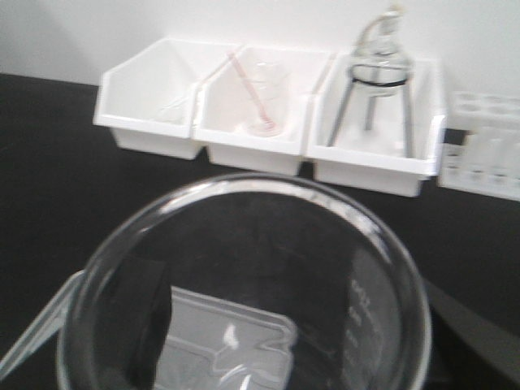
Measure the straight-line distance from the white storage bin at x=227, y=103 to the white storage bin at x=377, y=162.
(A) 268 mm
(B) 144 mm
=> (A)
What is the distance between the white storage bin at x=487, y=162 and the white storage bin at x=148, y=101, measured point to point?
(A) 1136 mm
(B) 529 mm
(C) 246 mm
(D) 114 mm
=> (B)
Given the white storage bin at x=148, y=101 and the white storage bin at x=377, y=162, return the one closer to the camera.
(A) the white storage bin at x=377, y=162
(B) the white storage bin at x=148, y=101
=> (A)
